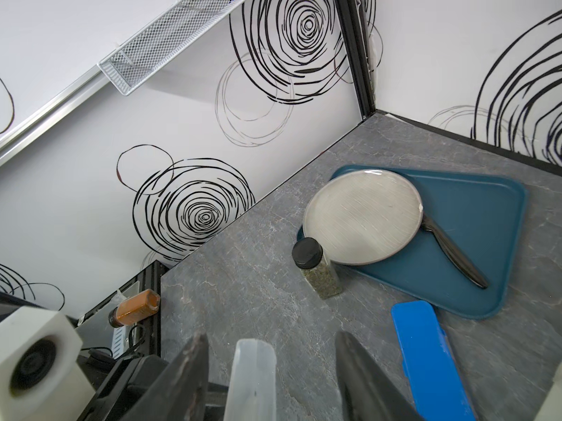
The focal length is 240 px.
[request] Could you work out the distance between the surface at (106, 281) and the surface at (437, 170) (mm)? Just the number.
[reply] 831
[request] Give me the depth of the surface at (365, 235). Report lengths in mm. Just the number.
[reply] 413
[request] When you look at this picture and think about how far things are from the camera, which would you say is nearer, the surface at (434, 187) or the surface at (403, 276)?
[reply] surface at (403, 276)
